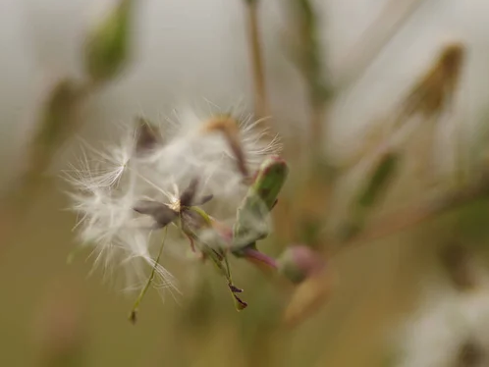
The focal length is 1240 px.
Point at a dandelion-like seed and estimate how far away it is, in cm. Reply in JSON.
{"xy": [168, 194], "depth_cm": 12.2}
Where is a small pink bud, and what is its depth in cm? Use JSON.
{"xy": [299, 263], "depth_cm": 12.2}
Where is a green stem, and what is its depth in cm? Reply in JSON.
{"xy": [148, 281], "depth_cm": 11.2}
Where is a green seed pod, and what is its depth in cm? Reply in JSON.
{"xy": [258, 204], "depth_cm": 11.3}
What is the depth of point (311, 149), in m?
0.15
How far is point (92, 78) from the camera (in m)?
0.15
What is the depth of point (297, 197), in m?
0.16
